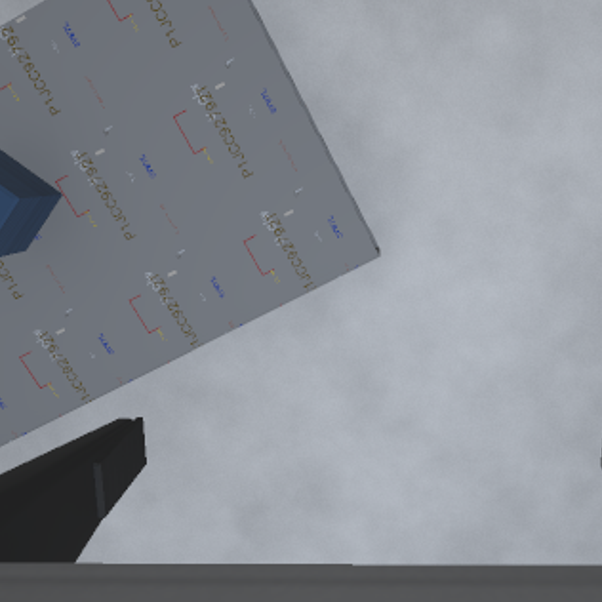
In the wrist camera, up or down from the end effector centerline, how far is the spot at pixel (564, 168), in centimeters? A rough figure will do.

In the end effector frame, the vertical misalignment between the approach axis and the spot at pixel (564, 168) is 6 centimetres up.

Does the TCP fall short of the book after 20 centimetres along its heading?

Nope

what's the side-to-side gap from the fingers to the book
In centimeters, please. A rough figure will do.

The left/right gap between the gripper fingers and the book measures 9 centimetres to the left.

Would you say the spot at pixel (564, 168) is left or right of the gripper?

Relative to my fingers, the spot at pixel (564, 168) is on my right.

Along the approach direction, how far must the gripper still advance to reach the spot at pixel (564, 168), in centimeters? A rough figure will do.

Looking down the gripper's axis, the fingertips are behind the spot at pixel (564, 168) by 12 centimetres.

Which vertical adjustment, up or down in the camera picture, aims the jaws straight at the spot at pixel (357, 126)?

Judging by the wrist camera, the tool tip reaches alignment with the spot at pixel (357, 126) by moving up.

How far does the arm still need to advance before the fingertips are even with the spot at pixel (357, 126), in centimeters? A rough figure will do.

The axial distance from the jaws to the spot at pixel (357, 126) is 12 centimetres.

